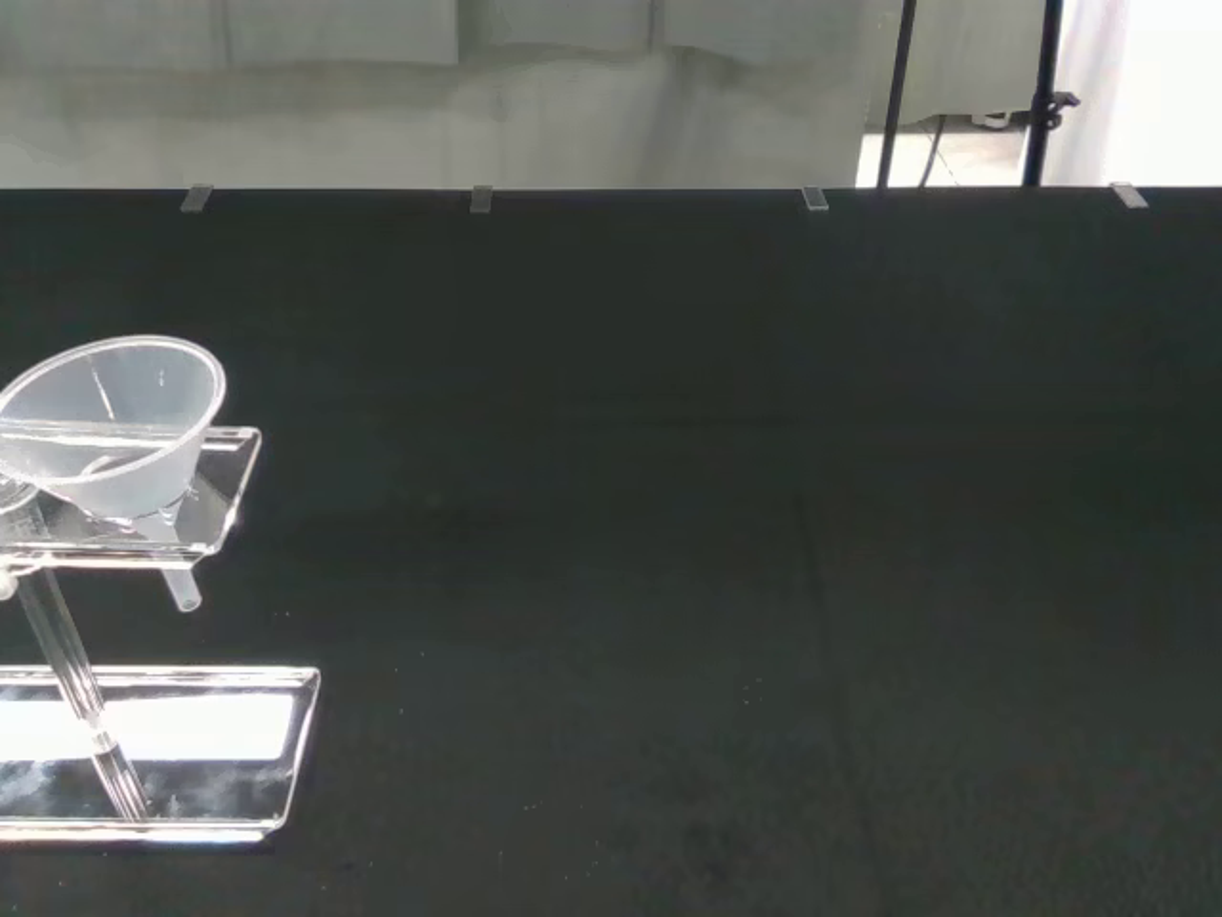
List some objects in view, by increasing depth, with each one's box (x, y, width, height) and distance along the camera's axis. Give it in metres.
- clear plastic funnel: [0, 336, 225, 186]; 0.474 m
- clear acrylic stand: [0, 338, 321, 504]; 0.579 m
- gray curtain: [0, 0, 897, 187]; 1.280 m
- black metal pole: [1023, 0, 41, 187]; 1.309 m
- gray curtain: [871, 0, 173, 124]; 2.057 m

